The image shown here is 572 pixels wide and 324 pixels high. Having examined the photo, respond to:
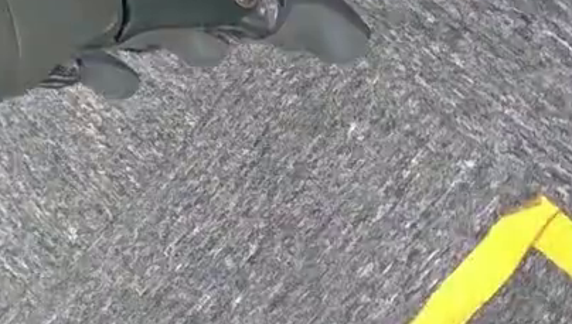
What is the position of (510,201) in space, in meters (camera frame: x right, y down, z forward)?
(0.119, 0.022, 0.337)

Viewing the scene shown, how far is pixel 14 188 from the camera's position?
0.39 m

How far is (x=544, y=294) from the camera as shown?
0.33 meters

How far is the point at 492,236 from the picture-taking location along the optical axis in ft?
1.10

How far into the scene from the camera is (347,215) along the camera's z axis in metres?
0.35

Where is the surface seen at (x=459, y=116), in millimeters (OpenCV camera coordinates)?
(94, -24, 347)

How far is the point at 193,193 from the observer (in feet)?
1.21

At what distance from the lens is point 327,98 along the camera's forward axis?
35.9 centimetres

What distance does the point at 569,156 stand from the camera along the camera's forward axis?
1.103 ft

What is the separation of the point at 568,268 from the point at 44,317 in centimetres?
31.3

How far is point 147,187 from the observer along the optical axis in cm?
37.3

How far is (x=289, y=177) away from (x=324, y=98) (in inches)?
1.98

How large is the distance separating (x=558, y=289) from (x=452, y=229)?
61 millimetres

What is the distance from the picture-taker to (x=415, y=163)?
34.8 centimetres

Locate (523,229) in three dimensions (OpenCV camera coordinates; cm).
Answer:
(12.5, 3.7, 33.3)

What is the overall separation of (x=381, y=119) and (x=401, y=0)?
0.07m

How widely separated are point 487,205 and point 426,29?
104 millimetres
